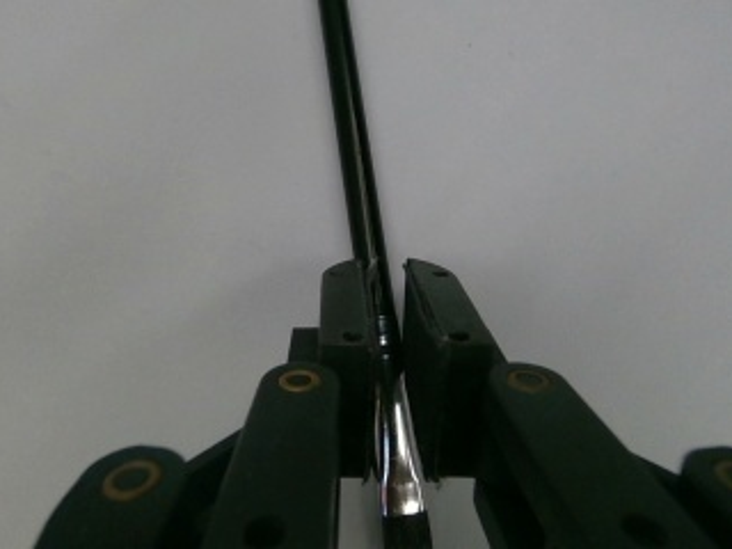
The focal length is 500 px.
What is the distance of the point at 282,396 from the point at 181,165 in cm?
7.5

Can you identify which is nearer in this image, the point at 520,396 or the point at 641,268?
the point at 520,396

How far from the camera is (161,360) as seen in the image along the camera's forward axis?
0.354 feet

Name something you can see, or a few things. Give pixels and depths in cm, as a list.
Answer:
- shiny metal ferrule (396, 456): 8.7 cm
- thin black brush (355, 172): 11.6 cm

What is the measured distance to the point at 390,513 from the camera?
0.284 ft

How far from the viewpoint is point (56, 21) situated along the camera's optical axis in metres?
0.123

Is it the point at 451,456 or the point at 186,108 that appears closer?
the point at 451,456

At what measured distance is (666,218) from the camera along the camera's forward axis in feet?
0.389

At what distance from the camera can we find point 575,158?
0.121 m

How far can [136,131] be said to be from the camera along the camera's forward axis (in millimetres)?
118

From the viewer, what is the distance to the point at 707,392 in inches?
4.38

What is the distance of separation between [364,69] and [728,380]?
109 millimetres

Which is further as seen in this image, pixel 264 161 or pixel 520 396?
pixel 264 161

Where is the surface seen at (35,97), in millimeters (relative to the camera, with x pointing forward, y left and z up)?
(119, 83, 45)

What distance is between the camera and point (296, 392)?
0.214ft

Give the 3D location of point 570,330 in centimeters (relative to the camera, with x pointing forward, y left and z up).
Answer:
(11.3, -4.5, -1.2)

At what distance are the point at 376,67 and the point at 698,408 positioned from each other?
10.7 centimetres
